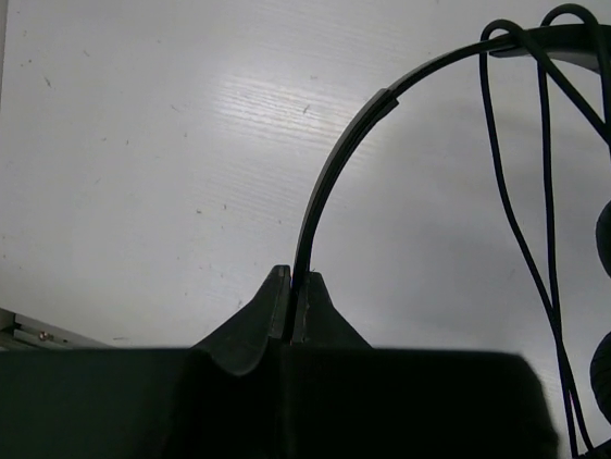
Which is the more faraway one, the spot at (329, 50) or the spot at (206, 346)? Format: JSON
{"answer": "spot at (329, 50)"}

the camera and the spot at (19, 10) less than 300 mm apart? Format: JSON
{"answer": false}

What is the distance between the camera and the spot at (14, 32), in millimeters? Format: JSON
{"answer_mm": 385}

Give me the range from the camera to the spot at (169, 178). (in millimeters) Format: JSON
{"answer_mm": 386}

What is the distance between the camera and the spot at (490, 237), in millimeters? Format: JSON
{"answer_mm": 343}

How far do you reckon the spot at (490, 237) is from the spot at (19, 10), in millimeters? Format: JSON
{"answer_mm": 453}

